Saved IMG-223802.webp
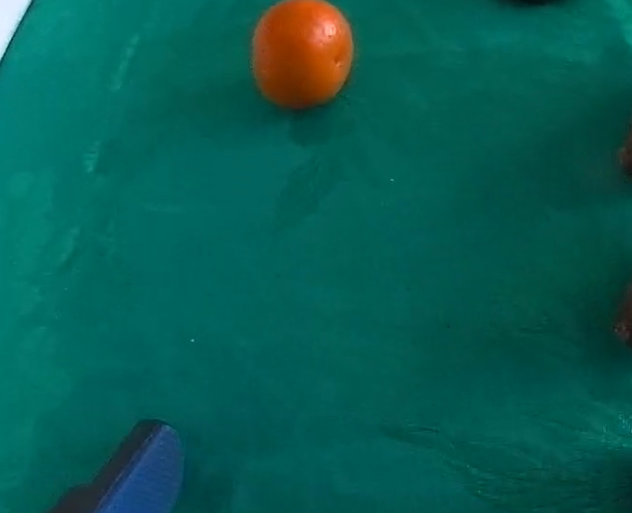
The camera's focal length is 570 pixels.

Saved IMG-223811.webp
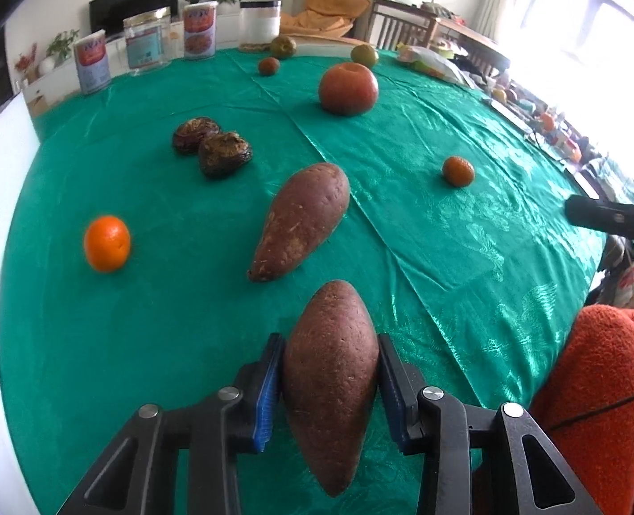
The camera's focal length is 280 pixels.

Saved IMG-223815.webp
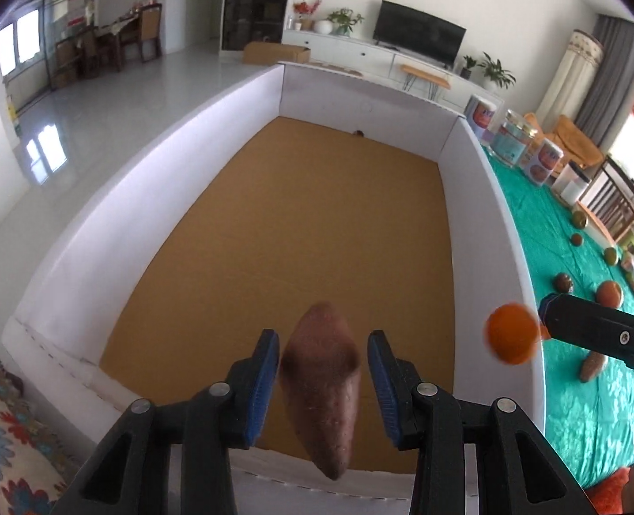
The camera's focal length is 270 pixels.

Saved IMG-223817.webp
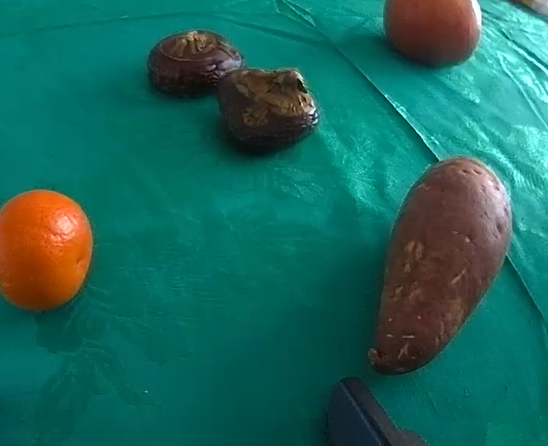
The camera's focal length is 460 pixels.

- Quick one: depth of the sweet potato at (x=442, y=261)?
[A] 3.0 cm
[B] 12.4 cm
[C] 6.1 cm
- [B]
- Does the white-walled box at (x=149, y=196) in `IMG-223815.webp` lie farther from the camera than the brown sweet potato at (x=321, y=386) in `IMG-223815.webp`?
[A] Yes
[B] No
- [A]
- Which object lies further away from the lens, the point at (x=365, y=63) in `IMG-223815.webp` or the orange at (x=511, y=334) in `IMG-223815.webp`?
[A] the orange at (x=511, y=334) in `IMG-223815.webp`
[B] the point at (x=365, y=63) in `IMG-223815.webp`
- [B]
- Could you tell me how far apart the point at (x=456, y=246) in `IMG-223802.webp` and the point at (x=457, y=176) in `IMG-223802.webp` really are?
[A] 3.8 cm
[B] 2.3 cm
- [B]
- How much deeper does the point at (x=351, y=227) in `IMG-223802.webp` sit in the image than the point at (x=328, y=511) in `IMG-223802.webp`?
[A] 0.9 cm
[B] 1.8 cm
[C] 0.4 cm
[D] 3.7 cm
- [D]
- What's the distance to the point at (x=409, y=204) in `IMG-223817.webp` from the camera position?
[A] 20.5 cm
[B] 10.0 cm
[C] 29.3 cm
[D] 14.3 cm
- [D]
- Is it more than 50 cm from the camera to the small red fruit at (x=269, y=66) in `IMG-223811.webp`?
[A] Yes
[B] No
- [B]
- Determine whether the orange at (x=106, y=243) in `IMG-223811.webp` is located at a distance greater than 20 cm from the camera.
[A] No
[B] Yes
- [A]
